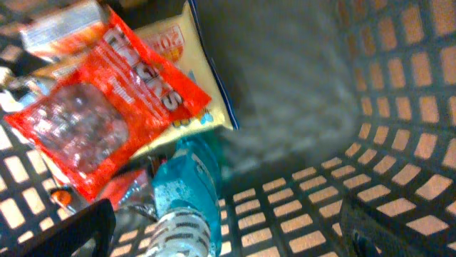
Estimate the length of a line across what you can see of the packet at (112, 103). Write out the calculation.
Actual size ≈ 14.0 cm
Edges: (55, 162), (160, 56)
Size in pixels = sqrt((160 - 55)^2 + (162 - 56)^2) = 149 px
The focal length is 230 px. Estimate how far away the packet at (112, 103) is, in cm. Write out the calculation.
Depth = focal length * actual size / size in pixels = 230 * 14.0 / 149 = 21.6 cm
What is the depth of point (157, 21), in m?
0.230
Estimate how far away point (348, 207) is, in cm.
8.9
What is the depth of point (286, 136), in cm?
27.8
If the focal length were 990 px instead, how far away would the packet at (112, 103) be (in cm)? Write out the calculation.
Depth = focal length * actual size / size in pixels = 990 * 14.0 / 149 = 93.0 cm
